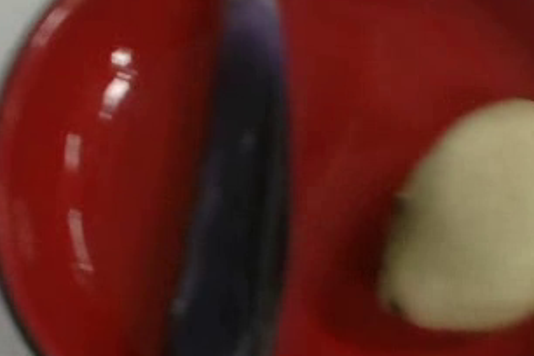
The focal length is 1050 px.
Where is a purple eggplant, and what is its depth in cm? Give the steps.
Location: (232, 273)
Edge pixels: (199, 180), (286, 192)
Size in pixels = sqrt((286 - 199)**2 + (192 - 180)**2) = 88 px
Actual size ~ 3.2 cm
Distance from the camera = focal length * actual size / size in pixels = 1050 * 3.2 / 88 = 38.2 cm
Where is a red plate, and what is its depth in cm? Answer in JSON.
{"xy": [423, 20], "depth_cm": 43.4}
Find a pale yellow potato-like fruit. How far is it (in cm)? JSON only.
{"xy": [506, 212], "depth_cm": 34.0}
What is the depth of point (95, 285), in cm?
39.8
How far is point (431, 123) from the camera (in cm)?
42.1
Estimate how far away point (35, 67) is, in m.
0.408
